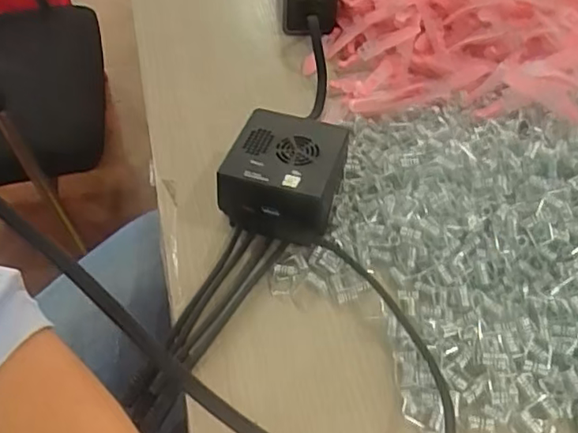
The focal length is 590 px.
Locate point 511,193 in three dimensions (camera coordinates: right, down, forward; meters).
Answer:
(0.148, -0.016, 0.390)

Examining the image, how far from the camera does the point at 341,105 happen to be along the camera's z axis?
0.509 meters

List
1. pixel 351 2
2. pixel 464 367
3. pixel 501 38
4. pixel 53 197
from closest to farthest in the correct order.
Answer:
pixel 464 367 → pixel 501 38 → pixel 351 2 → pixel 53 197

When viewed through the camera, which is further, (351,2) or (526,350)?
(351,2)

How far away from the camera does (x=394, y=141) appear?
462 mm

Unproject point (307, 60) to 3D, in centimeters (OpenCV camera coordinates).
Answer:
(1.7, -14.6, 54.9)

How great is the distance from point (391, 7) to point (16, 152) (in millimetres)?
635

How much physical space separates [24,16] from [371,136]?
1.105 m

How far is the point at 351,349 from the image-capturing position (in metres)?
0.347

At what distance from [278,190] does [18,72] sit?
1.140 m

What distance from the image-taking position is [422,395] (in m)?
0.324

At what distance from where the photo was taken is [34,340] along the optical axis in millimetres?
301

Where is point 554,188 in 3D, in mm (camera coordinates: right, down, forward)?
(176, -19, 389)

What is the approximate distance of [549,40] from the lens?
1.564 feet

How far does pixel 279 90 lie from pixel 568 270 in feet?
0.945

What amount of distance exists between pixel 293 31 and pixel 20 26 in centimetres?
95.7

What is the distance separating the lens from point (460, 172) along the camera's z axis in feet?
1.329

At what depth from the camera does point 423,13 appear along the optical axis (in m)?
0.554

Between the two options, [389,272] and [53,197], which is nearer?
[389,272]

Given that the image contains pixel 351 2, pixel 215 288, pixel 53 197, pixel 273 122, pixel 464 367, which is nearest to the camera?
pixel 464 367

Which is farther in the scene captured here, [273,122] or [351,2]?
[351,2]

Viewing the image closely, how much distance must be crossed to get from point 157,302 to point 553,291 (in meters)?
0.264

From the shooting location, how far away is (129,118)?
5.804 ft
